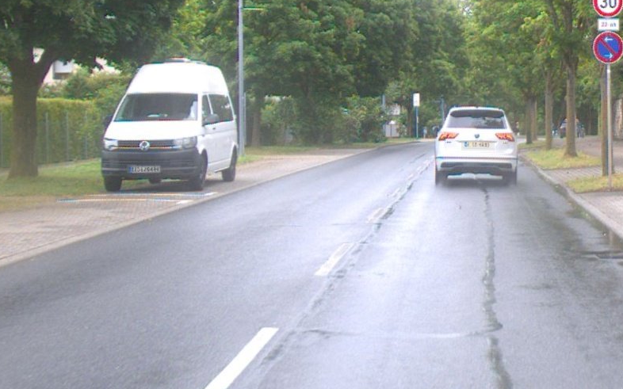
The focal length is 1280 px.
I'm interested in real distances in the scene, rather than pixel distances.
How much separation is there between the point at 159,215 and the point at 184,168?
5788 mm

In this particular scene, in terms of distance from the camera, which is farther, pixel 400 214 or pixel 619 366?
pixel 400 214

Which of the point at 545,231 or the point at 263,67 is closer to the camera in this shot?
the point at 545,231

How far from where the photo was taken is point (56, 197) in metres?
22.8

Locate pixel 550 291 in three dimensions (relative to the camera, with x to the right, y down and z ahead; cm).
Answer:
(206, 80, 1097)

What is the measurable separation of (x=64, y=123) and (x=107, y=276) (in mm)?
32152

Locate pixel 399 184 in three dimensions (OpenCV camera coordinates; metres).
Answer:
(1.82, -0.18, 26.59)

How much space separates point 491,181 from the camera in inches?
1109

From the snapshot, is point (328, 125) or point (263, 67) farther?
point (328, 125)

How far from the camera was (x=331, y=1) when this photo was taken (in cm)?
5305

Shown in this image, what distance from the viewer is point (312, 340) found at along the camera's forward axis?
8.78 m

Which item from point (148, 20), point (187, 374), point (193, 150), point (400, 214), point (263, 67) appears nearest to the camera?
point (187, 374)

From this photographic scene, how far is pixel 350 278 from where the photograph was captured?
11912 millimetres

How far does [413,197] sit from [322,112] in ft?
130

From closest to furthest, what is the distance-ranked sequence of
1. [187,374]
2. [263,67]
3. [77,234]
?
[187,374]
[77,234]
[263,67]

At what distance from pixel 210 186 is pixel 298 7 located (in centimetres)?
2570

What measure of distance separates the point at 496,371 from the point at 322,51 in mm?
44117

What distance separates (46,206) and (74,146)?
24.4m

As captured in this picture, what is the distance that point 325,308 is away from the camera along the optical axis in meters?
10.2

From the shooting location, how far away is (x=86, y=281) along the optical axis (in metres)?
12.1

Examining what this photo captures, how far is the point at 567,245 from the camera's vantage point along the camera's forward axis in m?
14.9

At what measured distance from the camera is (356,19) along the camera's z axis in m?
54.9

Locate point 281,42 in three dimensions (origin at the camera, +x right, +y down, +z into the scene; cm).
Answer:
(-116, -573, 5093)
